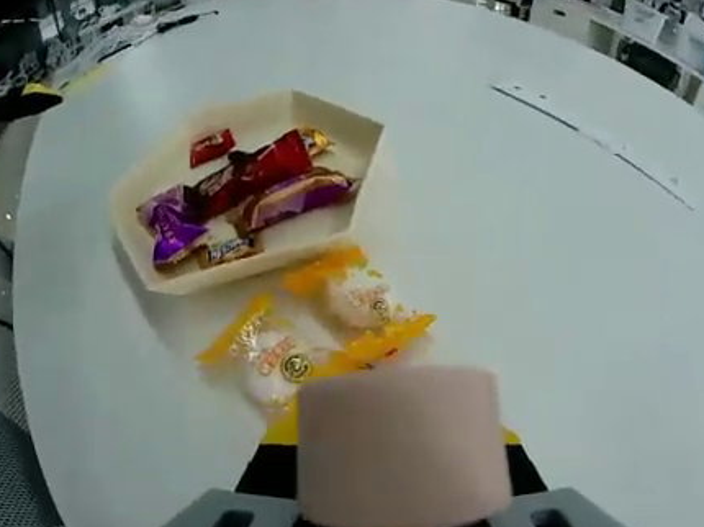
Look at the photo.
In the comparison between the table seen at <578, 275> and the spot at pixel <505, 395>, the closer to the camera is the spot at pixel <505, 395>.
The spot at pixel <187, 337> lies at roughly 0.183 m from the camera.
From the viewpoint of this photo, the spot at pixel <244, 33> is 0.596 m away.
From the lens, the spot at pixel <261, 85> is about 0.387 m away.
